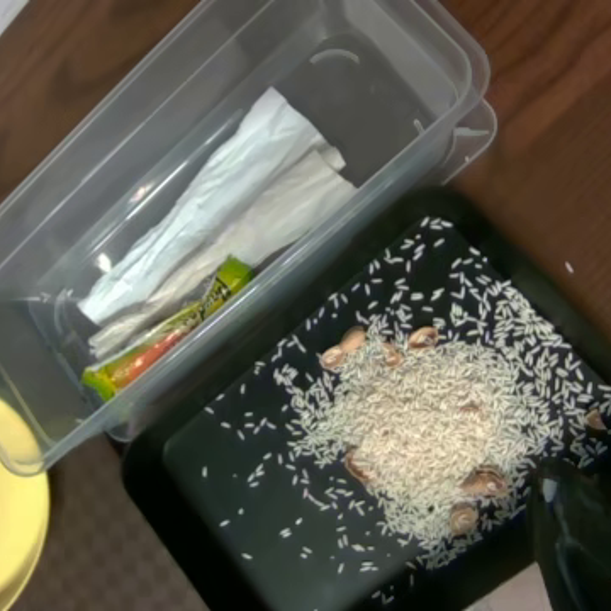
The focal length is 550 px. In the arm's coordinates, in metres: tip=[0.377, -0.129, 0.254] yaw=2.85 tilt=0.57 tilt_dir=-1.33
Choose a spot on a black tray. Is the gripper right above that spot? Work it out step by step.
Black tray: at (279, 579)
Where the gripper would land: (381, 384)
Gap right in the picture ≈ -0.066 m
Gap up in the picture ≈ -0.128 m
Picture right, in the arm's axes = (cos(yaw), sin(yaw)) = (cos(2.85), sin(2.85)) = (-0.958, 0.287)
Picture up, in the arm's axes = (-sin(yaw), cos(yaw)) = (-0.287, -0.958)
Move = gap right × picture right + gap up × picture up = -0.066 × (-0.958, 0.287) + (-0.128) × (-0.287, -0.958) = (0.100, 0.104) m
New position = tip + move = (0.377, -0.129) + (0.100, 0.104) = (0.477, -0.025) m
Distance to move = √(0.100² + 0.104²) = 0.144 m
Lined up (within 0.02 m)? 0.144 ≥ 0.02, so no
